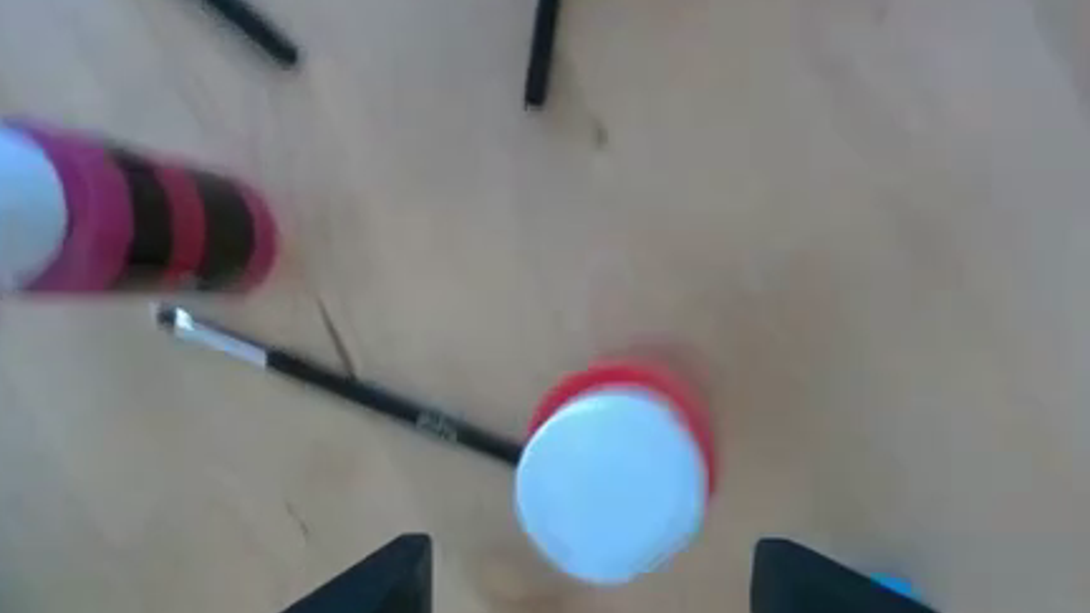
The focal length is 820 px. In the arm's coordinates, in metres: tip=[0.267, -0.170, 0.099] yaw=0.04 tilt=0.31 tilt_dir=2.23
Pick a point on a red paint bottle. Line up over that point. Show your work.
Red paint bottle: pixel (614, 475)
Spot straight below the gripper: (595, 557)
Gap right in the image ≈ 0.002 m
Gap up in the image ≈ 0.012 m
Image right, in the arm's axes = (cos(yaw), sin(yaw)) = (cos(0.04), sin(0.04)) = (0.999, 0.040)
Image up, in the arm's axes = (-sin(yaw), cos(yaw)) = (-0.040, 0.999)
Move = gap right × image right + gap up × image up = 0.002 × (0.999, 0.040) + 0.012 × (-0.040, 0.999) = (0.002, 0.012) m
Target = tip + move = (0.267, -0.170) + (0.002, 0.012) = (0.269, -0.158) m
Length of the move = √(0.002² + 0.012²) = 0.012 m
Lined up before the move (within 0.02 m)? 0.012 < 0.02, so yes
